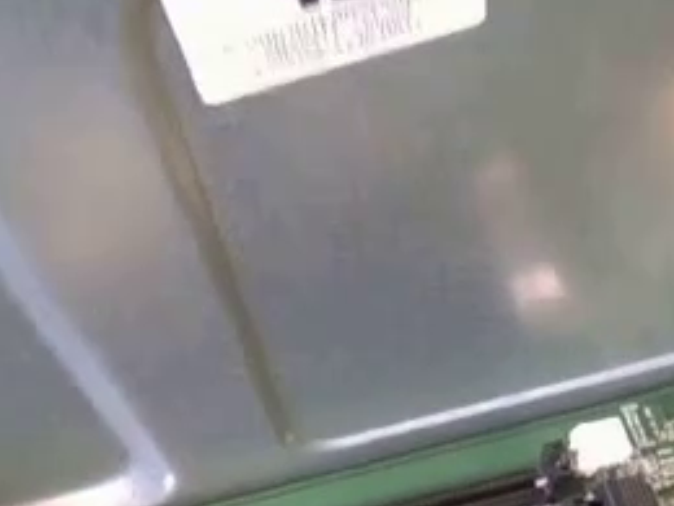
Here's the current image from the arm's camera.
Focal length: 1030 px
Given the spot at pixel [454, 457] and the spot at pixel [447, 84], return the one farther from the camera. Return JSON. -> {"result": "spot at pixel [454, 457]"}
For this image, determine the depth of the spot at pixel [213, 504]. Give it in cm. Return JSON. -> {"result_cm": 18.7}
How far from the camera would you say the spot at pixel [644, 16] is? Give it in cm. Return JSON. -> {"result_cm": 11.2}
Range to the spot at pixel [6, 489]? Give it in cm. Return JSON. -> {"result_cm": 17.7}
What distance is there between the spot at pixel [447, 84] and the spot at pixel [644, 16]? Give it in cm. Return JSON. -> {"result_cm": 2.2}
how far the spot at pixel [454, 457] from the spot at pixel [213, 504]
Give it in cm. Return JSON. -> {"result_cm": 4.5}
